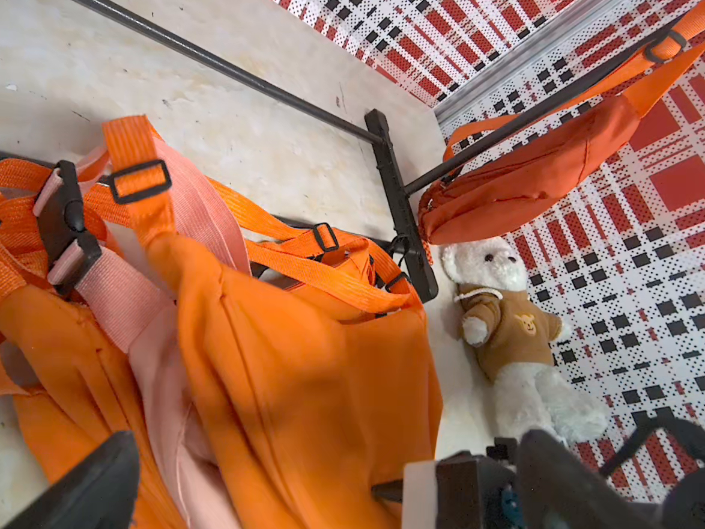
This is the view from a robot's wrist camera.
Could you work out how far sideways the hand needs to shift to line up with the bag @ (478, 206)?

0.187m to the right

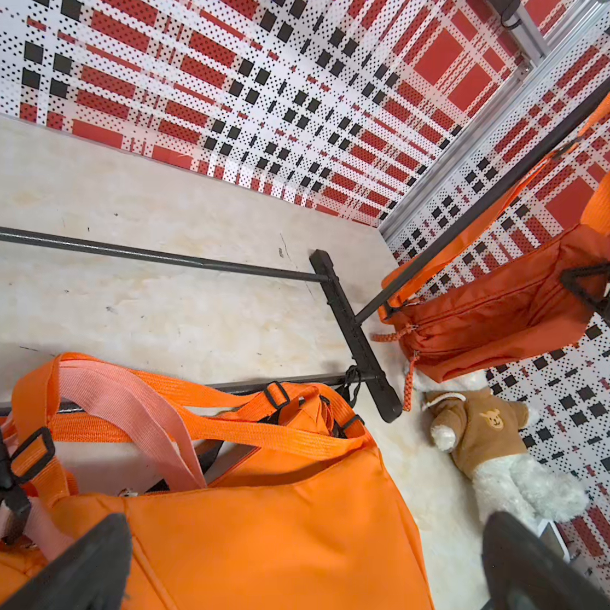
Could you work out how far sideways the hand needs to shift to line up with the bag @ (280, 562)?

0.018m to the left

